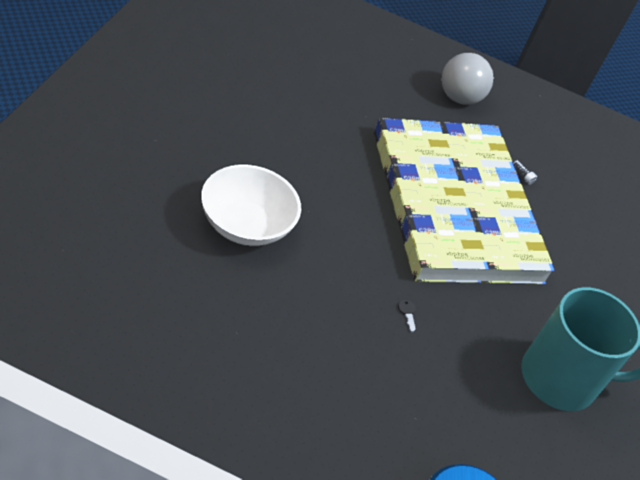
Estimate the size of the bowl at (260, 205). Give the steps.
Actual size ≈ 10.4 cm
Endpoints: (203, 205), (300, 205)
Size in the image = 300 − 203 = 97 px
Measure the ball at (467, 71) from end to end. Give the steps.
Actual size ≈ 6.5 cm
Endpoints: (467, 53), (467, 104)
Size in the image = 104 − 53 = 51 px
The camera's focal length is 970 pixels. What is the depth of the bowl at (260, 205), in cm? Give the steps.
Distance from the camera = focal length × actual size / size in the image = 970 × 10.4 / 97 = 104.0 cm
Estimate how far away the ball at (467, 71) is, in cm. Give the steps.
Distance from the camera = focal length × actual size / size in the image = 970 × 6.5 / 51 = 123.6 cm
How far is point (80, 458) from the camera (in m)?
0.57
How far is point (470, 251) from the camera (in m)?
1.07
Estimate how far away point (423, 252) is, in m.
1.06
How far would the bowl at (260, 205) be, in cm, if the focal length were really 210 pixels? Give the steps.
Distance from the camera = focal length × actual size / size in the image = 210 × 10.4 / 97 = 22.5 cm
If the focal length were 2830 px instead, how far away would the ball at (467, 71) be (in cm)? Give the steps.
Distance from the camera = focal length × actual size / size in the image = 2830 × 6.5 / 51 = 360.7 cm
